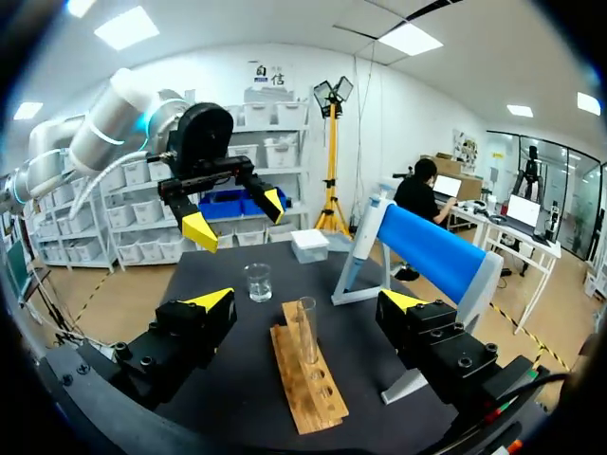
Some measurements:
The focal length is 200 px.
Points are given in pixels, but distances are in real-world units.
**Tell me how far it is between point 292,134 and point 158,240.**
Around 1.75 m.

**dist point 174,90 to point 261,177?**
The distance is about 1.63 m.

**Guess how far point 211,377 is from the lens.**
0.25 m, roughly.

**Of the two, point 261,177 and point 158,240, which is closest to the camera?**
The nearer one is point 158,240.

**does point 424,286 sit further than 2.1 m away from the lens**
Nope.

**What is the distance between the camera and point 292,134?**
Approximately 1.67 m.

**Measure point 424,286 to point 211,377, straight line.**
It's about 1.90 m.

